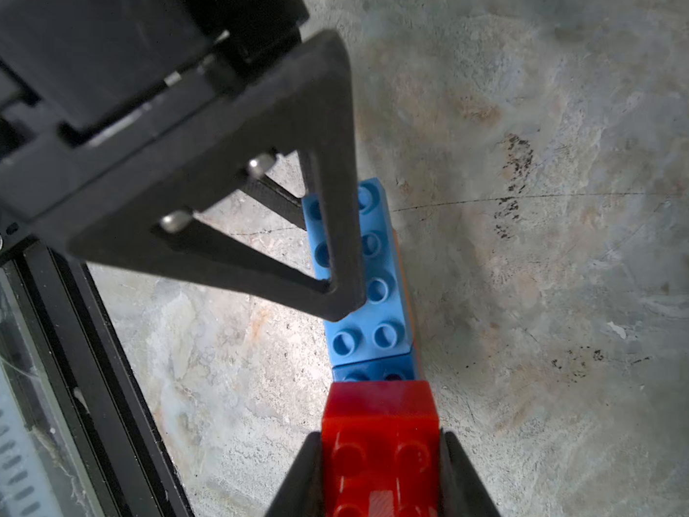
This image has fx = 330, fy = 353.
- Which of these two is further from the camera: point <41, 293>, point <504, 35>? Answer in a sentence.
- Out of point <41, 293> and point <504, 35>, the one further from the camera is point <41, 293>.
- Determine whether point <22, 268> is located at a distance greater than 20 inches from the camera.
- No.
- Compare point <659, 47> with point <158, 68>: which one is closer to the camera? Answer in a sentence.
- Weighing point <659, 47> against point <158, 68> for camera distance, the nearer is point <158, 68>.
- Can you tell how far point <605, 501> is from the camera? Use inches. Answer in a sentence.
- From where the picture was taken, point <605, 501> is about 6.7 inches away.
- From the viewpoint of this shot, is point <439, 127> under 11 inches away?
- Yes.
